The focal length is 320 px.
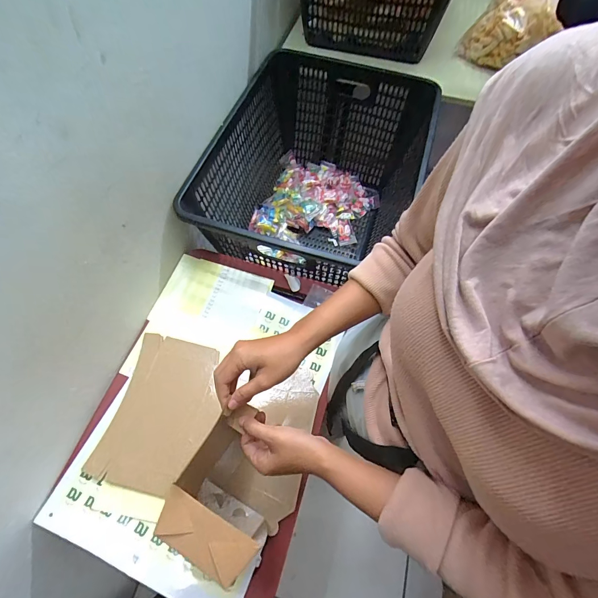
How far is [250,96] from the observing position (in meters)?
0.764

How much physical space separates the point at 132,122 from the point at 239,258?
0.297 meters

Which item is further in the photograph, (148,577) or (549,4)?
(549,4)

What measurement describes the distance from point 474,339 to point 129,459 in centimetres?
56.5

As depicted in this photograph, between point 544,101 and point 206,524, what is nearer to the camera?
point 544,101

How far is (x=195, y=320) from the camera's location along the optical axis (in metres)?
0.639

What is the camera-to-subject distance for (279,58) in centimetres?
81.2

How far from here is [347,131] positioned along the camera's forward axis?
3.237 ft

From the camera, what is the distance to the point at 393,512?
0.981 feet

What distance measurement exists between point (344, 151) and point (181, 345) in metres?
0.795

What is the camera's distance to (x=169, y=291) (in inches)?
25.85

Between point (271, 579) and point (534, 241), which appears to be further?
point (271, 579)

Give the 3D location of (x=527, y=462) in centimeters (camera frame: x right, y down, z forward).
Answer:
(14.1, 10.1, 19.9)

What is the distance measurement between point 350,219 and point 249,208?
1.025 ft

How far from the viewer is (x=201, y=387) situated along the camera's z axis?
1.934 ft

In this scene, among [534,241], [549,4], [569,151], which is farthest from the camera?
[549,4]

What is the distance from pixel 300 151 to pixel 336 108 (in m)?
0.171

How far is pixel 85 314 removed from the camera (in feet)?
1.574

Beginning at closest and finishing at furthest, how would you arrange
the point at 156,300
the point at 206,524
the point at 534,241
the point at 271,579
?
the point at 534,241 → the point at 206,524 → the point at 271,579 → the point at 156,300

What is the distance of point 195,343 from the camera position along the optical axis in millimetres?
617

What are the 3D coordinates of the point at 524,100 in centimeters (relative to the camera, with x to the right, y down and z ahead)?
(14.3, -12.5, 20.5)

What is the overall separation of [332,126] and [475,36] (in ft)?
1.406

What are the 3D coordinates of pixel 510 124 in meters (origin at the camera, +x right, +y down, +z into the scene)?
(0.137, -0.113, 0.211)
